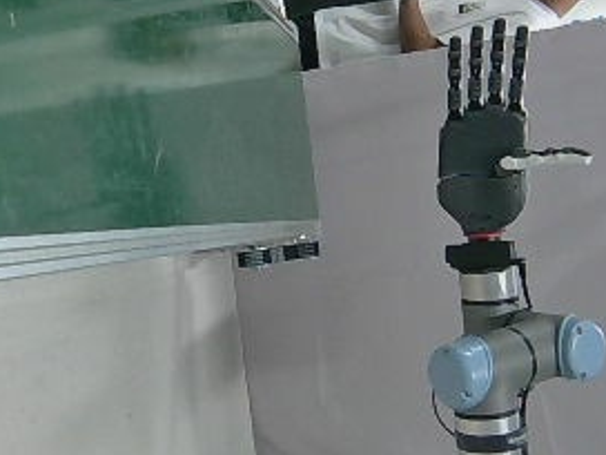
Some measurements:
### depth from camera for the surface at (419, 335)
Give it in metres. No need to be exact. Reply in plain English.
Relative to the camera, the surface at (419, 335) sits at a depth of 1.65 m.

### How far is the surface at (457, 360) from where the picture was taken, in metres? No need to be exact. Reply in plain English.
Seen from the camera, the surface at (457, 360) lies at a depth of 1.02 m.

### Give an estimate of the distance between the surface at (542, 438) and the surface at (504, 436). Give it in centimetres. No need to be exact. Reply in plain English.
distance from the surface at (542, 438) to the surface at (504, 436) is roughly 60 cm

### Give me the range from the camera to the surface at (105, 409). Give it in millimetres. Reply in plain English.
In this image, the depth of the surface at (105, 409) is roughly 1097 mm.

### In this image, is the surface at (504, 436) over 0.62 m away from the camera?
yes

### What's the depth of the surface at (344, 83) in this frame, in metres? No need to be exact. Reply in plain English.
The distance from the camera to the surface at (344, 83) is 1.70 m.

